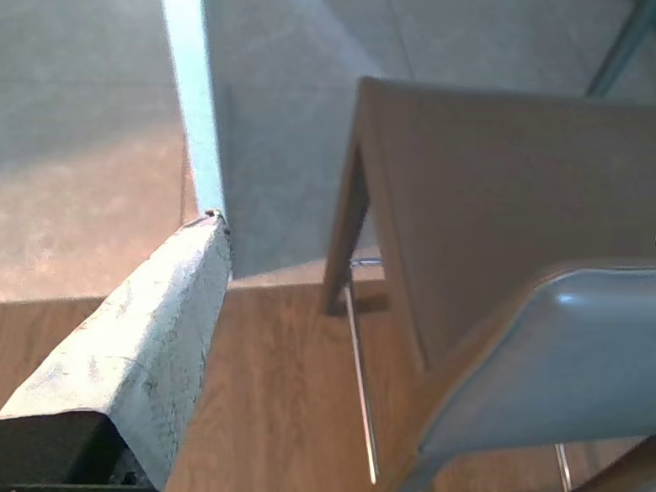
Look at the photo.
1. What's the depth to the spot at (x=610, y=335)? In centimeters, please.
23.9 cm
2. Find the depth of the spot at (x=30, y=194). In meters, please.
1.186 m
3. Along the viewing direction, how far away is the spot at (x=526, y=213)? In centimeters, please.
53.6 cm
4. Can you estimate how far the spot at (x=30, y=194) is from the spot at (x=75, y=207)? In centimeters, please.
9.3 cm
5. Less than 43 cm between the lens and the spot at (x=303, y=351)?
No
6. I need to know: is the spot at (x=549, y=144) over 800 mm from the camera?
No
